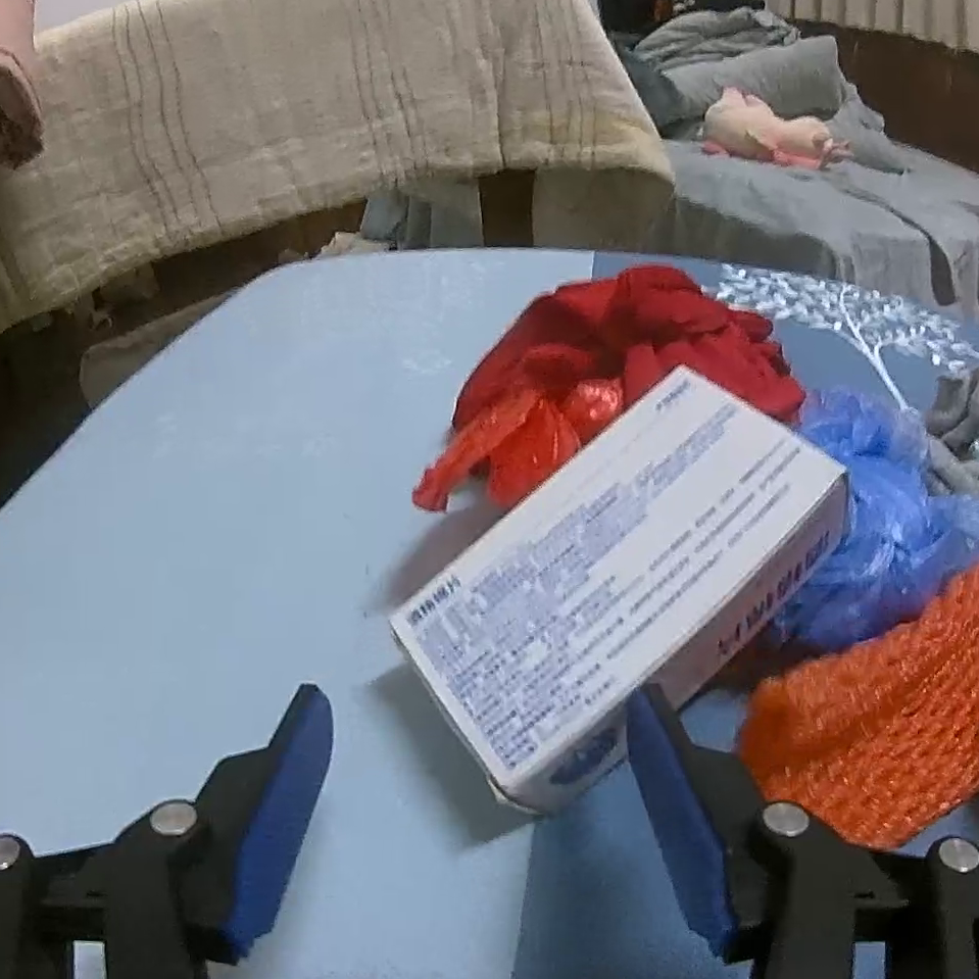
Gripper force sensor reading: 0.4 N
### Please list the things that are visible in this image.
The image shows a white printed box, red, blue, orange and grey pieces of soft material, a blue table, two gripper fingers, a beige cloth, and a pink plush-like object on grey fabric.

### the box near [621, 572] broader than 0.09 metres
No

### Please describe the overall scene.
A gripper with black and blue fingers is positioned over a blue table, on which a white printed box lies among crumpled red, blue and orange materials. Part of the tabletop is decorated with a white tree design. In the background, a beige cloth hangs over a piece of furniture, and a pink, plush-like object rests on grey fabric.

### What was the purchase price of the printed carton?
The photo cannot show its price.

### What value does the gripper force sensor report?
The gripper force sensor reports 0.4 N.

